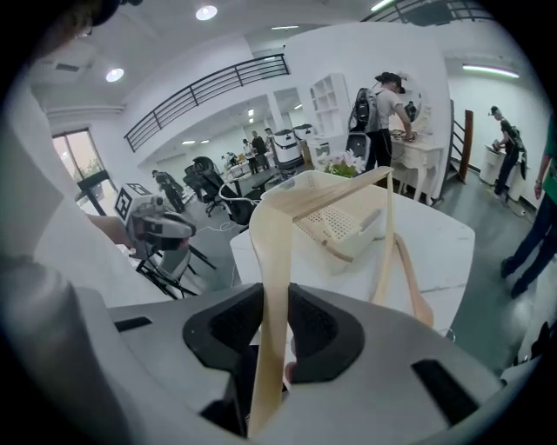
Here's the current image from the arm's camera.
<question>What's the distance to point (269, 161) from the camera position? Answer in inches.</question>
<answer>161.8 in</answer>
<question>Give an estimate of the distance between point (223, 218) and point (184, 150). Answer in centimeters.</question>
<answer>349.0 cm</answer>
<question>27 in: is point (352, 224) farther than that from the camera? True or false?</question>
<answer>False</answer>
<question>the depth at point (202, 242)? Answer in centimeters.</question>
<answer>207.7 cm</answer>
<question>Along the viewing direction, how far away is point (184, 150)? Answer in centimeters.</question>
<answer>370.8 cm</answer>
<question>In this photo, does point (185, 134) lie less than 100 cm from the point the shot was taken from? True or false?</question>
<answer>False</answer>
